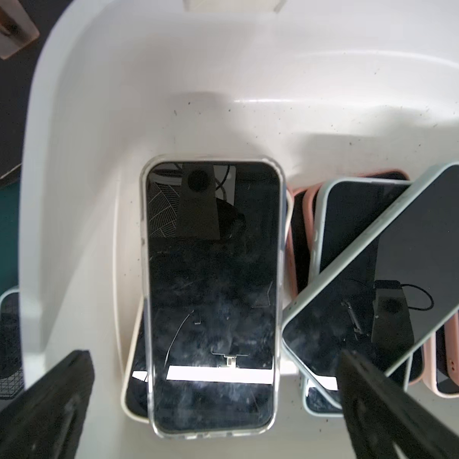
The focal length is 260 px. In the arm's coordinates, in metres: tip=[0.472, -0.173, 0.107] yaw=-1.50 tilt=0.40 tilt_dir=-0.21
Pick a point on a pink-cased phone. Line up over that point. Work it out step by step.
Pink-cased phone: at (452, 333)
Going straight down, the gripper lands at: (204, 310)
Gap right in the picture ≈ 0.173 m
Gap up in the picture ≈ -0.029 m
Picture right, in the arm's axes = (cos(yaw), sin(yaw)) = (cos(-1.50), sin(-1.50)) = (0.071, -0.997)
Picture up, in the arm's axes = (-sin(yaw), cos(yaw)) = (0.997, 0.071)
Move = gap right × picture right + gap up × picture up = 0.173 × (0.071, -0.997) + (-0.029) × (0.997, 0.071) = (-0.017, -0.175) m
Target = tip + move = (0.472, -0.173) + (-0.017, -0.175) = (0.455, -0.348) m
Length of the move = √((-0.017)² + (-0.175)²) = 0.176 m
Already lined up (within 0.02 m)? 0.176 ≥ 0.02, so no
